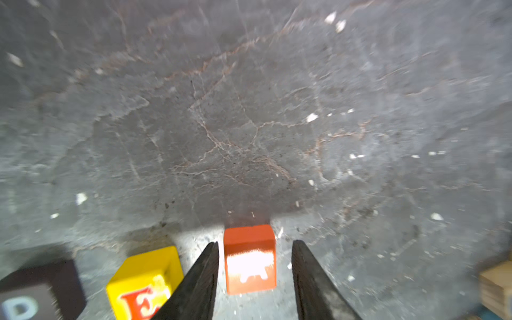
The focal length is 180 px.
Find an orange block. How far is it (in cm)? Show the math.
Location: (250, 258)
Opposite edges: (224, 261), (276, 258)
Apparent span = √((276 - 224)² + (261 - 258)²) = 52 px
Actual span ≈ 2.9 cm
Depth = focal length · actual span / apparent span = 180 · 2.9 / 52 = 10.0 cm
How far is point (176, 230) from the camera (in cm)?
10.8
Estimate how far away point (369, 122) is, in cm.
11.5
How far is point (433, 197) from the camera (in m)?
0.13
